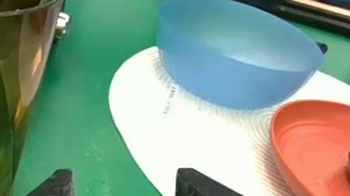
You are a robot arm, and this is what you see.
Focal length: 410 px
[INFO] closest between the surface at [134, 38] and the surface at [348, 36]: the surface at [134, 38]
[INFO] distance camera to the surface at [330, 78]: 59 cm
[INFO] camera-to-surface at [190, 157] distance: 35 cm
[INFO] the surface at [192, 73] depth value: 41 cm
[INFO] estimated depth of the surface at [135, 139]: 35 cm
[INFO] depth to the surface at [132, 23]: 56 cm
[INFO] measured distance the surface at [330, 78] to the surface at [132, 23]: 27 cm
